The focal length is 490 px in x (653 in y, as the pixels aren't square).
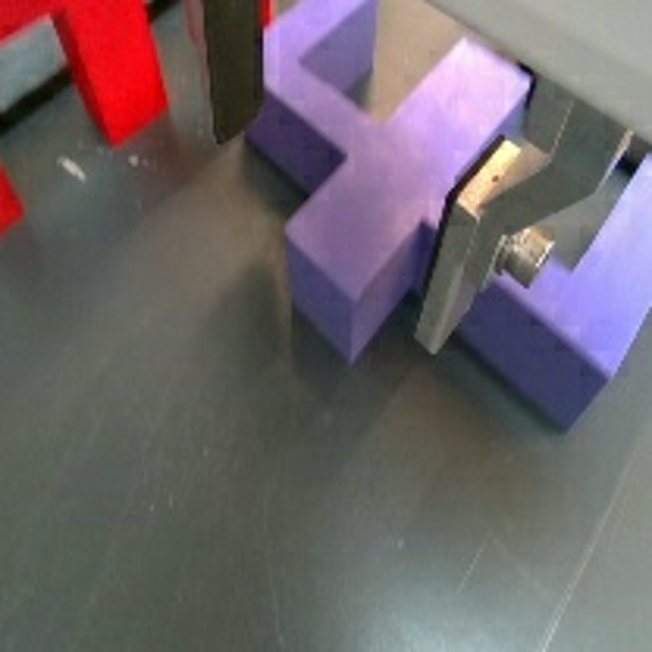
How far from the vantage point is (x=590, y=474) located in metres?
0.16

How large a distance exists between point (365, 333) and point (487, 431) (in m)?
0.04

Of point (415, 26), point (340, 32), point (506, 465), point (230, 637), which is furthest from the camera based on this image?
point (415, 26)

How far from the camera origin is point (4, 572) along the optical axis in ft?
0.46

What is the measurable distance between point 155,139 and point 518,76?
15.2cm

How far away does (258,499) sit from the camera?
0.15 metres

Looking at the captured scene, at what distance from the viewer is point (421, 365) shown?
17.1cm

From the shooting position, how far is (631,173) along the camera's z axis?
20.5 centimetres

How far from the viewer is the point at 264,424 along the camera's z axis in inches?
6.35

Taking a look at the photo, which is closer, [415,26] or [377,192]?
[377,192]

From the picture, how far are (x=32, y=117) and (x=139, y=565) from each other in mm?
172

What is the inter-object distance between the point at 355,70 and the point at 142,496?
165 mm

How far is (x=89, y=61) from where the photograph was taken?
0.609 feet

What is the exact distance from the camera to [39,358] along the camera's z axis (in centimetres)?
17.0

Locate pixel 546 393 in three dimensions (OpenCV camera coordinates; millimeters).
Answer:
(69, 16, 158)

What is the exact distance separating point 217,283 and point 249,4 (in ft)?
0.24

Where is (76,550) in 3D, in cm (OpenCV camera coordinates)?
(-7.5, 5.1, 14.4)

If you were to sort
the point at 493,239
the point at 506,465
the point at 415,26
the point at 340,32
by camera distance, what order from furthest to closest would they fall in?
the point at 415,26
the point at 340,32
the point at 506,465
the point at 493,239

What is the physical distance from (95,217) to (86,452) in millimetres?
78

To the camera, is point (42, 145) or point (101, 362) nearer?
point (101, 362)

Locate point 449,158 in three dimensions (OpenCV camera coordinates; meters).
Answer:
(0.042, -0.043, 0.168)

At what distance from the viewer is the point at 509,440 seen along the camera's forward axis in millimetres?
161

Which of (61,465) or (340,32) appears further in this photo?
(340,32)
